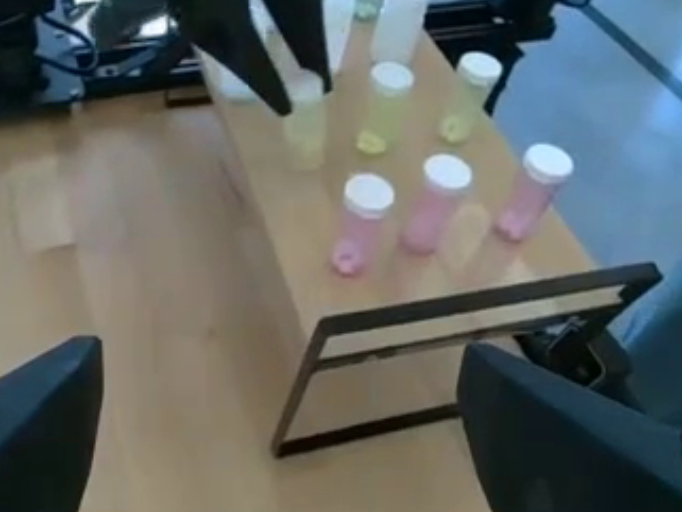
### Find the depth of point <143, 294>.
0.553 m

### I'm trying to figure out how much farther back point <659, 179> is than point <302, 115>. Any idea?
1.689 m

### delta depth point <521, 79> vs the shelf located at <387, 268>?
1.889 m

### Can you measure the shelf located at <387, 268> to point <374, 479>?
0.165 m

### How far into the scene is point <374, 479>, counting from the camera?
0.498 m

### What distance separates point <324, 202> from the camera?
0.454 m

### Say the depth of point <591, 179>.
2.050 m

